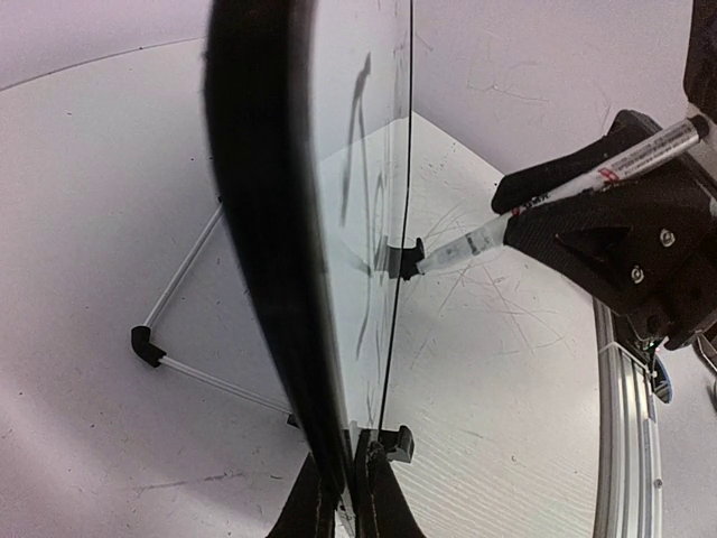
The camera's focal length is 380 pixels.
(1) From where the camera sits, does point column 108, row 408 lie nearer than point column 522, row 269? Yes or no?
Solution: Yes.
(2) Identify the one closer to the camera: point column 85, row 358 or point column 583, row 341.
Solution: The nearer one is point column 85, row 358.
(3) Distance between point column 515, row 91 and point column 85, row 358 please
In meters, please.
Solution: I'd say 0.669 m.
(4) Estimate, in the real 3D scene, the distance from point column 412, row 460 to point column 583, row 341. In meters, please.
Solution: About 0.297 m apart.
